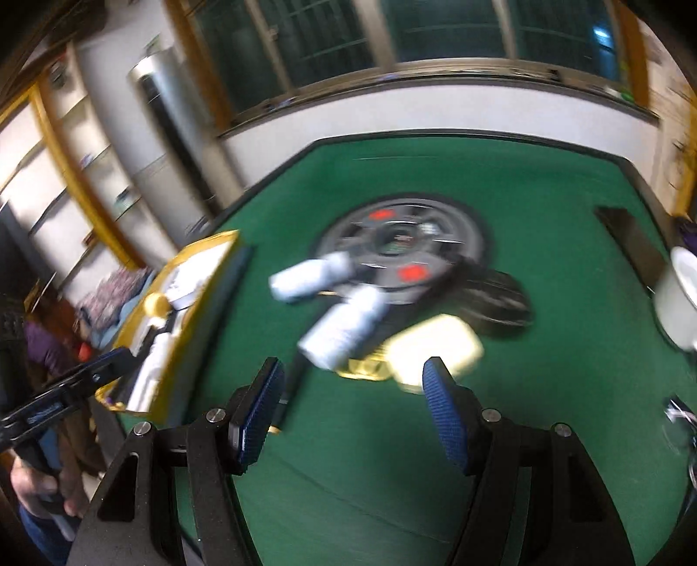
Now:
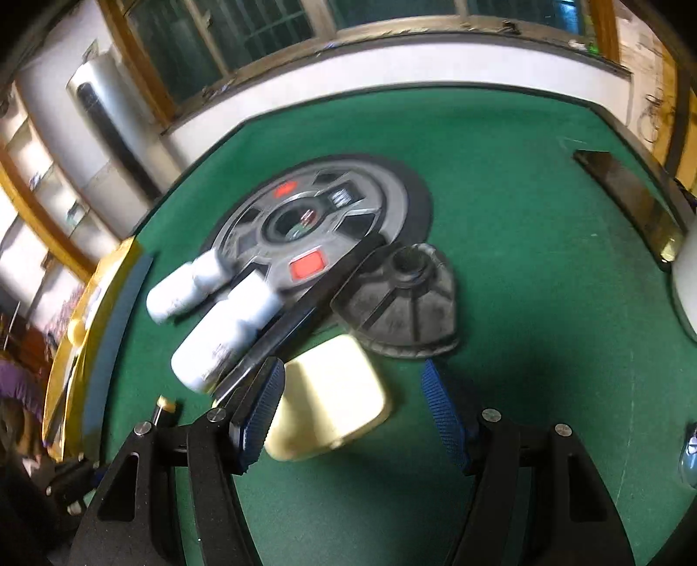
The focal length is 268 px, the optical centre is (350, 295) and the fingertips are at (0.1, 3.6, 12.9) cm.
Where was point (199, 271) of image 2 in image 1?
[332, 265]
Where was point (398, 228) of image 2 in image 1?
[478, 256]
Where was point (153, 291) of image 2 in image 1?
[278, 275]
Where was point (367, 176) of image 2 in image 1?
[448, 215]
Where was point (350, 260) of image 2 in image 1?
[444, 274]
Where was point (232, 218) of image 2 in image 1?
[335, 229]
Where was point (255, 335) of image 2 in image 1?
[373, 325]
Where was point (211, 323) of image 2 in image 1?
[342, 309]
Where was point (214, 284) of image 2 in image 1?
[340, 278]
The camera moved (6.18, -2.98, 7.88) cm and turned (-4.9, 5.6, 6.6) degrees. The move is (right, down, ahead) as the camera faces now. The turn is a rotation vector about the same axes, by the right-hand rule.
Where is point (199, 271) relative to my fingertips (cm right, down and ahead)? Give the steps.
Same point in image 1: (332, 265)
Lens distortion: too large to triangulate
Depth by eye ~ 17.7 cm
Right of the camera ~ -11.3 cm
Down from the camera ~ -1.8 cm
From the fingertips = (right, down, depth) - fingertips = (-11.3, -1.8, 17.7) - (0.1, 3.6, 12.9) = (-11.4, -5.4, 4.8) cm
Between the fingers? no
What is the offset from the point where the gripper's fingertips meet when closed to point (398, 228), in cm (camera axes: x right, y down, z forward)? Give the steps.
Same point in image 1: (478, 256)
Lens distortion: too large to triangulate
Depth by eye ~ 17.9 cm
Right of the camera ~ 3.3 cm
Down from the camera ~ -4.7 cm
From the fingertips = (right, down, depth) - fingertips = (3.3, -4.7, 17.9) - (0.1, 3.6, 12.9) = (3.2, -8.3, 5.0) cm
Between the fingers? no
